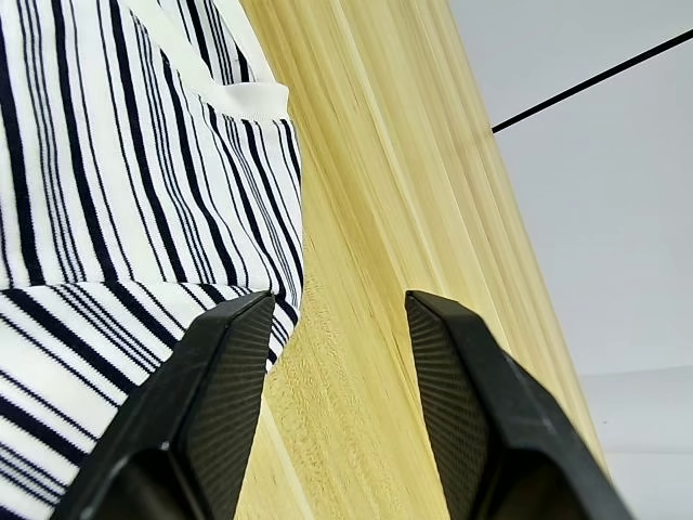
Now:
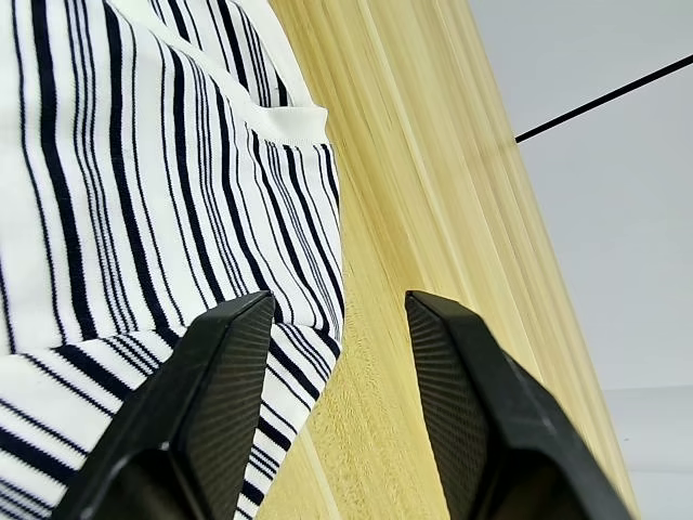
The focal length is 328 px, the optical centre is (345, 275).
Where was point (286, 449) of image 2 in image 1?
hidden
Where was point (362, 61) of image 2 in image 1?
[326, 41]
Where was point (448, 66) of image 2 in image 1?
[420, 53]
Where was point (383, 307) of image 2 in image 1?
[347, 281]
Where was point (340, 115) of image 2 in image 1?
[302, 93]
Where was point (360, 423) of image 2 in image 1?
[318, 390]
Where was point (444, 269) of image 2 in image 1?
[412, 249]
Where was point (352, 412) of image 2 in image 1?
[310, 379]
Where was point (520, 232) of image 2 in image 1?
[494, 218]
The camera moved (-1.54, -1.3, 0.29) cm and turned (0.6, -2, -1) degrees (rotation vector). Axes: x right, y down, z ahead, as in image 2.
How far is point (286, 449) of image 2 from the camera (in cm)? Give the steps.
Same point in image 1: hidden, so can't triangulate
Depth by eye ≈ 12.6 cm
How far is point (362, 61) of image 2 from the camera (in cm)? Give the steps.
Same point in image 1: (326, 41)
Lens distortion: small
Without the rotation = (326, 41) rotated by (-0.6, 2, 1) degrees = (342, 46)
Shift in x = 342 − 362 = -20 px
Pixels from centre = 342 − 345 = -3 px
Depth = (focal length × move right − pixels from centre × move ahead) / shift = (328 × (-1.54) − (-3) × 0.29) / (-20) = (-505.12 − (-0.87)) / (-20) = -504.25 / (-20) = 25.2 cm
